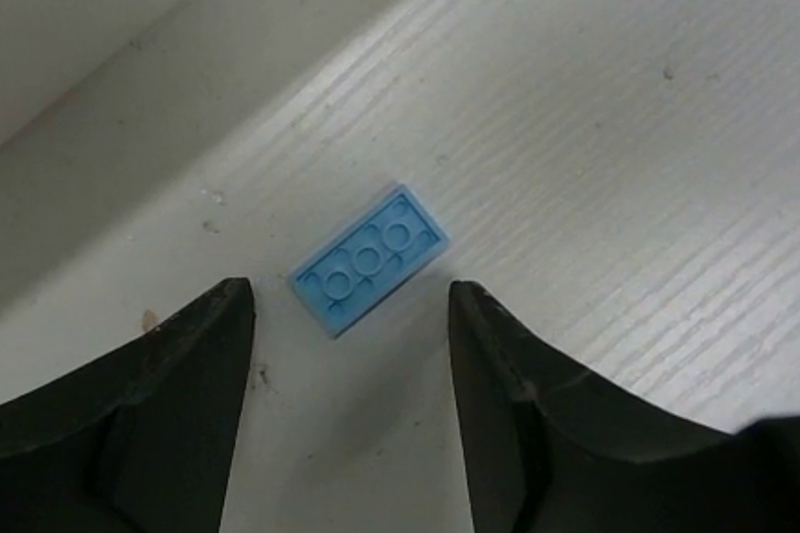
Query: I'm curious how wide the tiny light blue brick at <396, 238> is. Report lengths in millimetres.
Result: 16 mm
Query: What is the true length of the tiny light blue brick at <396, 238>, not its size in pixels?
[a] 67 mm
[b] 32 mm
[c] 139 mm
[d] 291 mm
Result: [b]
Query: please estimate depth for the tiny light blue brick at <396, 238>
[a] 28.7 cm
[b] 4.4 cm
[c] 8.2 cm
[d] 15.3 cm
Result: [d]
